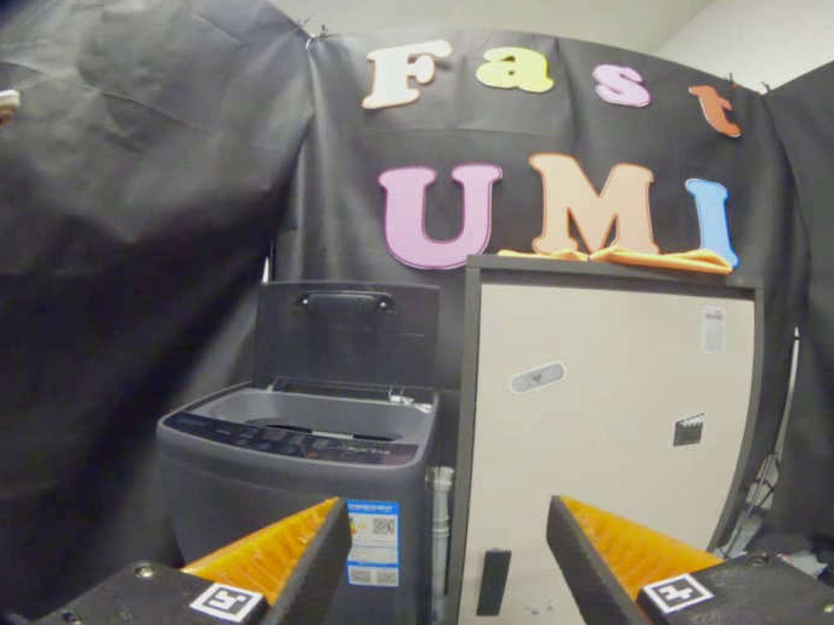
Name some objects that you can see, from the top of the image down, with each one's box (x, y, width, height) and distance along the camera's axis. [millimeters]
- purple letter U: [378, 164, 125, 105], 922 mm
- blue letter I: [685, 178, 53, 89], 863 mm
- orange cloth: [498, 246, 235, 28], 388 mm

